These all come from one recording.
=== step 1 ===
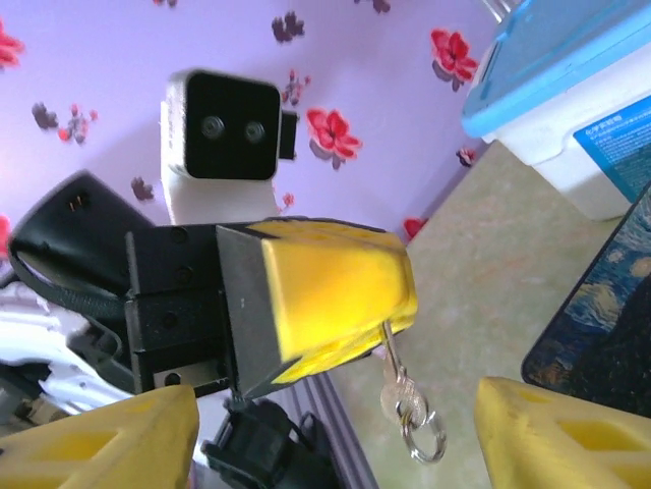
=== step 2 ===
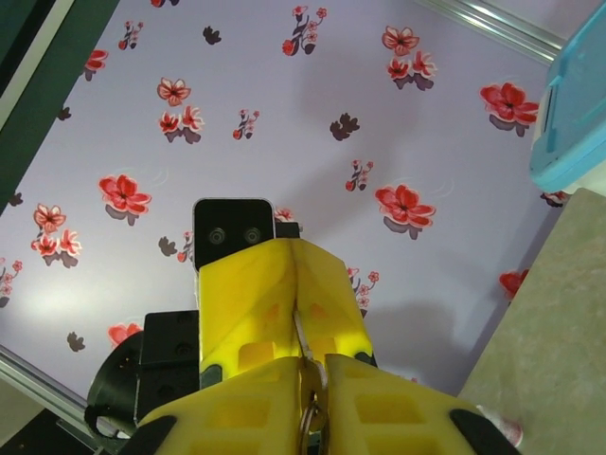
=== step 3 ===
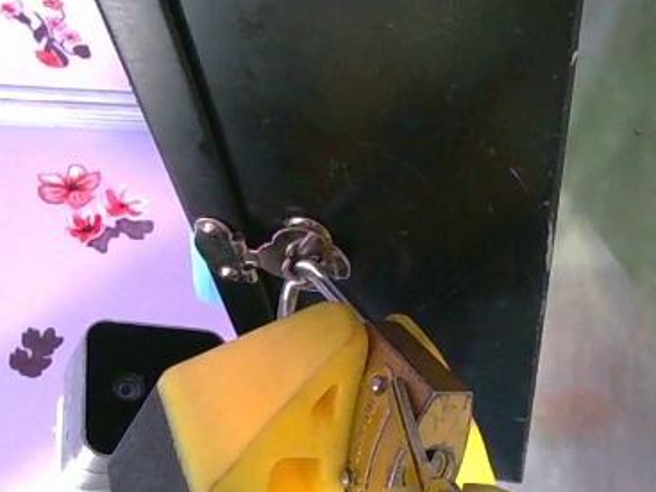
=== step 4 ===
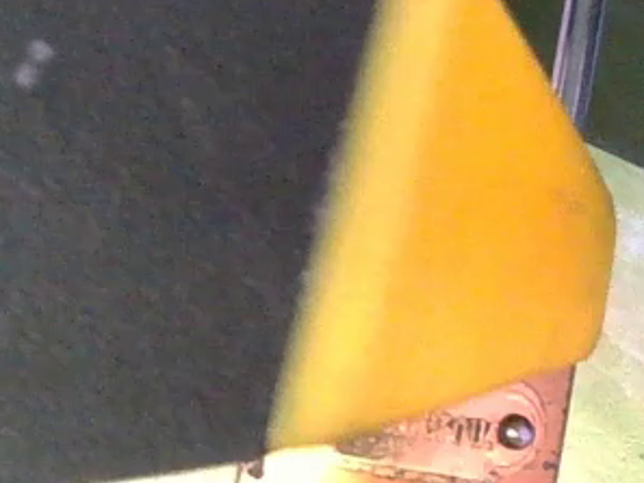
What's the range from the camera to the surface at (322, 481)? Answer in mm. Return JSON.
{"value_mm": 75}
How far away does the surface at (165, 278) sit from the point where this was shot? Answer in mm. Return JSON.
{"value_mm": 49}
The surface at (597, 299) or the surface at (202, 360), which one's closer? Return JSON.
{"value": "surface at (202, 360)"}
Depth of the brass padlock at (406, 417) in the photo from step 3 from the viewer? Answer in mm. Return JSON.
{"value_mm": 106}
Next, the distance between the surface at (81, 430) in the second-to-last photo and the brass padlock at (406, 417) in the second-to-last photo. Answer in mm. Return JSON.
{"value_mm": 110}
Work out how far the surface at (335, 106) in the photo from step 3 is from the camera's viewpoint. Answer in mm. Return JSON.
{"value_mm": 137}
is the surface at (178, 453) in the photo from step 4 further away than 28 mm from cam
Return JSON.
{"value": true}
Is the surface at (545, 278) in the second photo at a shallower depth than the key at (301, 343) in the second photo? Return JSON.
{"value": false}
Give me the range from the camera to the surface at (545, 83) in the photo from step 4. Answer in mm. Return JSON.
{"value_mm": 61}
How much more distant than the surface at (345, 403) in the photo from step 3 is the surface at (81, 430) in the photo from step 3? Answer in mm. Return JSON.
{"value_mm": 67}
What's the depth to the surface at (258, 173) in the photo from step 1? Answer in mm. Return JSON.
{"value_mm": 172}
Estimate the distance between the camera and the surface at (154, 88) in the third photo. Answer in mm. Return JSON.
{"value_mm": 145}
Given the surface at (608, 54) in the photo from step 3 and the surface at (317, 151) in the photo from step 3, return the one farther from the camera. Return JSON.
{"value": "surface at (608, 54) in the photo from step 3"}
